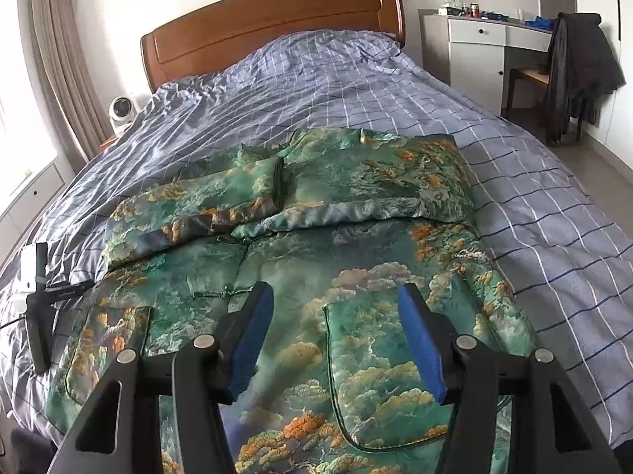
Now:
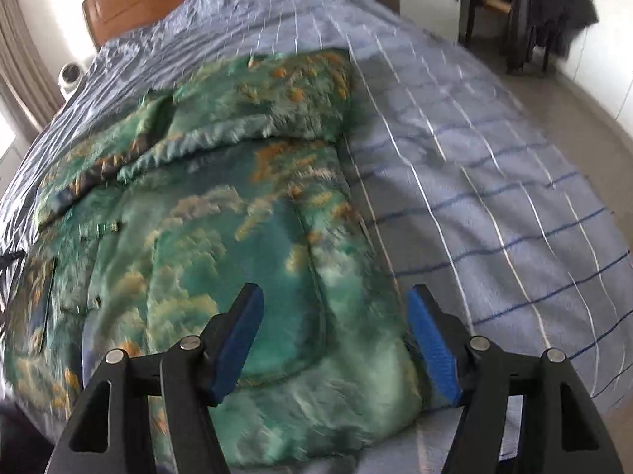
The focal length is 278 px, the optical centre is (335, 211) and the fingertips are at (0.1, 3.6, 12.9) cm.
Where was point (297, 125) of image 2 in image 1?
[443, 210]
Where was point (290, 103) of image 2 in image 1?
[431, 188]
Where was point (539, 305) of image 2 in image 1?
[623, 340]
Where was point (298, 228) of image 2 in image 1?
[474, 300]
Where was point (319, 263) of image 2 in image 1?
[497, 326]
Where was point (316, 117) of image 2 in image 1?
[457, 204]
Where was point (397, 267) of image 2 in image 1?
[537, 325]
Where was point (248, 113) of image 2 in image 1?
[397, 193]
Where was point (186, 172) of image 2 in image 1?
[330, 240]
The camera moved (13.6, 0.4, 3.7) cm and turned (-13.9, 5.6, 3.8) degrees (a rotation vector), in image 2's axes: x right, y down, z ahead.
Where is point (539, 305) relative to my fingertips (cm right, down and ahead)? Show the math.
Match in image 1: (623, 340)
Lens distortion: too large to triangulate
Depth ≈ 15.7 cm
Right of the camera ≈ 15.2 cm
Down from the camera ≈ 7.0 cm
From the fingertips = (right, down, depth) − fingertips = (15.2, 7.0, 15.7) − (0.1, 3.6, 12.9) = (15.1, 3.4, 2.8) cm
Between the fingers? no
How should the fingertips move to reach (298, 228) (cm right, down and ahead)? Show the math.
Match in image 1: (474, 300)
Lens distortion: too large to triangulate
Depth ≈ 20.7 cm
Right of the camera = (x − centre x) × depth ÷ focal length = (298 − 335) × 20.7 ÷ 278 = -2.8 cm
Down from the camera = (y − centre y) × depth ÷ focal length = (228 − 211) × 20.7 ÷ 278 = 1.3 cm
From the fingertips = (right, down, depth) − fingertips = (-2.8, 1.3, 20.7) − (0.1, 3.6, 12.9) = (-2.9, -2.3, 7.8) cm
Between the fingers? no
